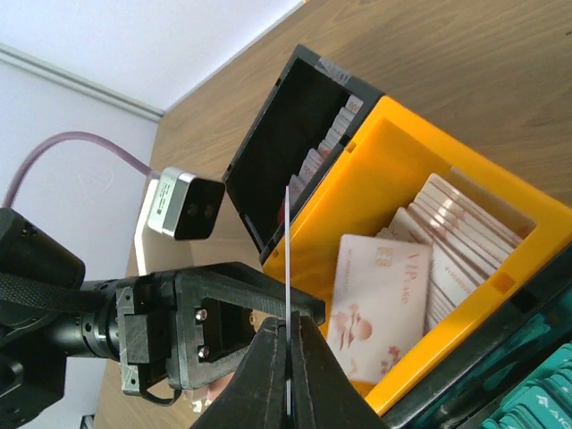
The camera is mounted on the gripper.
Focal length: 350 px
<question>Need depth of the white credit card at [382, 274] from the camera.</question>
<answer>Roughly 22.8cm from the viewpoint.</answer>
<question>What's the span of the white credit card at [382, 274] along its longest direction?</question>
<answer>It's about 9.0cm long.</answer>
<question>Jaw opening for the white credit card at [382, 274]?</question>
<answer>I'd estimate 5.8cm.</answer>
